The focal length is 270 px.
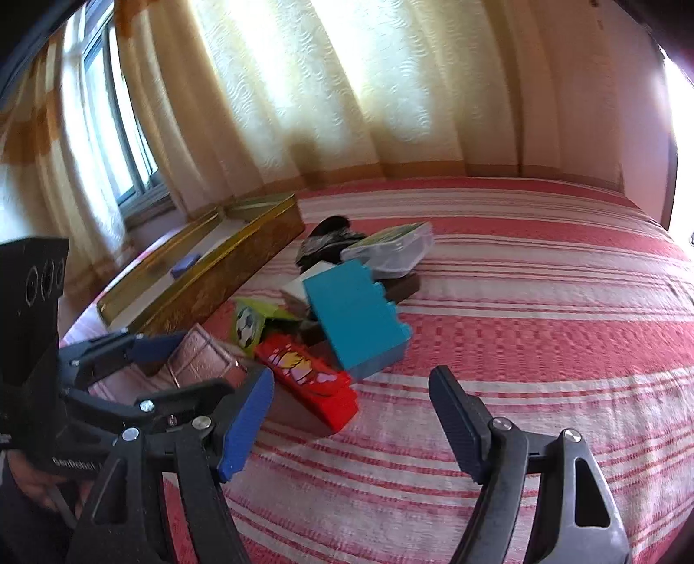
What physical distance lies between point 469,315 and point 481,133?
37.1 centimetres

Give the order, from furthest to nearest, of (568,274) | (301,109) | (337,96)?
(301,109)
(337,96)
(568,274)

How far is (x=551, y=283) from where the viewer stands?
178 mm

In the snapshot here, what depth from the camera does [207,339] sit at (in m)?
0.15

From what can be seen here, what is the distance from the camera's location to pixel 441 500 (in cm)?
9.1

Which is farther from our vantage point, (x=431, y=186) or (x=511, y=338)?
(x=431, y=186)

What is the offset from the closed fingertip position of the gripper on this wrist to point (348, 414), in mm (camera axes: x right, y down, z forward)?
(-2, 24, 3)

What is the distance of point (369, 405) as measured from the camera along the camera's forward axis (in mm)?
141

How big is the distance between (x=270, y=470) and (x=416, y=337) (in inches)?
4.85

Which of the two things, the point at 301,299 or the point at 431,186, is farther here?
the point at 431,186

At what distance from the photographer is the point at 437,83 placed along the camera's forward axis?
30.7 centimetres

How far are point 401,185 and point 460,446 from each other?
1.428 feet

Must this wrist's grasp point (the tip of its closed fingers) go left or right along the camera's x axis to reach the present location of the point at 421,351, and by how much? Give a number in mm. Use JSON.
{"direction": "right", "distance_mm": 44}

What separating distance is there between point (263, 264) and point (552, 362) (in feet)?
0.98

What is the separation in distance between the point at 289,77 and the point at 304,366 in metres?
0.52

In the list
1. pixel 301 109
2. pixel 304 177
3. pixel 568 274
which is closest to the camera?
pixel 568 274

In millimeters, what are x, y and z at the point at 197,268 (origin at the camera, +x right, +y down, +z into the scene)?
(-145, -29, 222)

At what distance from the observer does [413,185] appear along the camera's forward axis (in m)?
0.42

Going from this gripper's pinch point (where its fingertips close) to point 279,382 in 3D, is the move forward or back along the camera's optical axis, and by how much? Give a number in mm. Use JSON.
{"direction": "forward", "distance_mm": 25}

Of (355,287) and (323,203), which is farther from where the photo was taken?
(323,203)

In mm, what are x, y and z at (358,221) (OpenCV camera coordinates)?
(11, -103, 344)

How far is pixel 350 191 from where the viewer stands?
0.46 m

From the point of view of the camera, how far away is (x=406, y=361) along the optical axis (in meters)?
0.16

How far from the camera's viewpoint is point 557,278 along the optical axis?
180 mm

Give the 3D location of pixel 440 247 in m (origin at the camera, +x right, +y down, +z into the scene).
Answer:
(0.089, -0.051, 0.252)

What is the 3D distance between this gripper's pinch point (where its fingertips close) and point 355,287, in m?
0.05

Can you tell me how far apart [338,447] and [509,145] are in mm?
495
